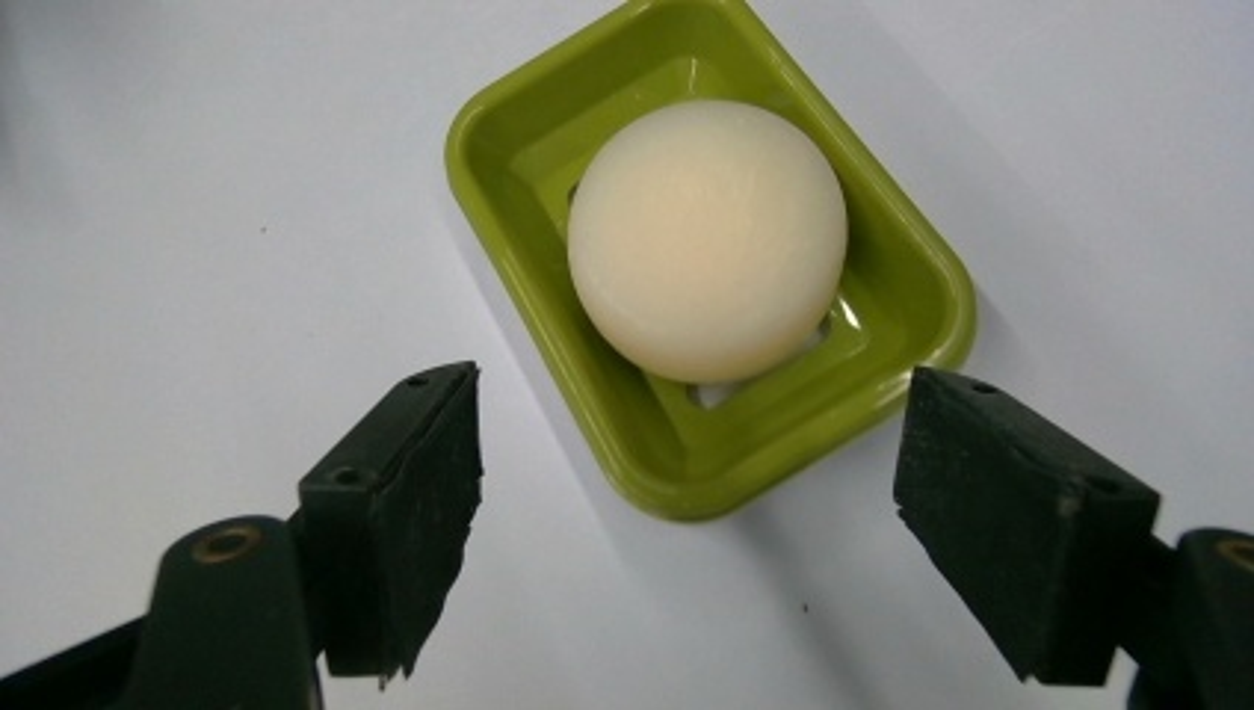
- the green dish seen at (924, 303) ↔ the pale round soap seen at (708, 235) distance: 2 inches
